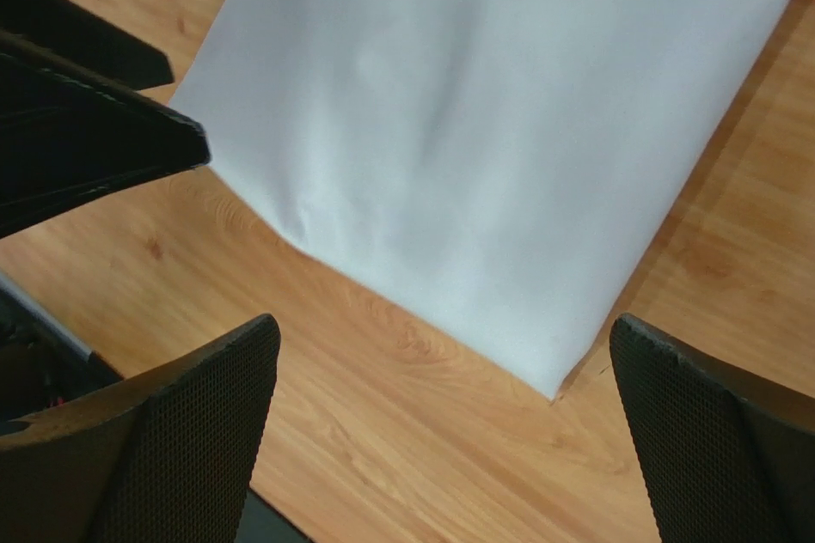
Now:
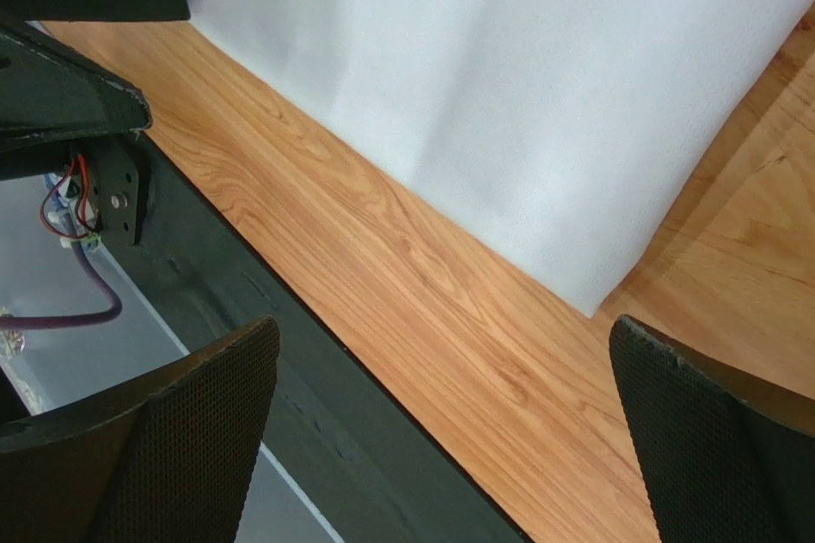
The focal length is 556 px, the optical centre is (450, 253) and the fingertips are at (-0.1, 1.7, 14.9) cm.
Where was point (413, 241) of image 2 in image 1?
[353, 453]
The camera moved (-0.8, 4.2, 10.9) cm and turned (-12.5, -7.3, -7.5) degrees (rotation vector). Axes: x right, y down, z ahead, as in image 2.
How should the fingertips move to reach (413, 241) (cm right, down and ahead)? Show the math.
In image 1: (353, 453)
Lens distortion: small
With the camera's turn undone = (353, 453) rotated by (12.5, 7.3, 7.5) degrees = (412, 314)
Disparity in y = 314 - 241 = 73 px
Pixels from centre = 314 - 253 = 61 px
Depth = (focal length * move down - pixels from centre * move ahead) / disparity = (556 * 4.2 - 61 * 10.9) / 73 = (2335.2 - 664.9) / 73 = 1670.3 / 73 = 22.9 cm
Right of the camera = (x - centre x) * depth / focal length = (413 - 450) * 22.9 / 556 = -1.5 cm
Down from the camera = (y - centre y) * depth / focal length = (241 - 253) * 22.9 / 556 = -0.5 cm
Offset = (right, down, depth) - fingertips = (-1.5, -0.5, 22.9) - (-0.1, 1.7, 14.9) = (-1.4, -2.2, 8.0) cm
Between the fingers? no
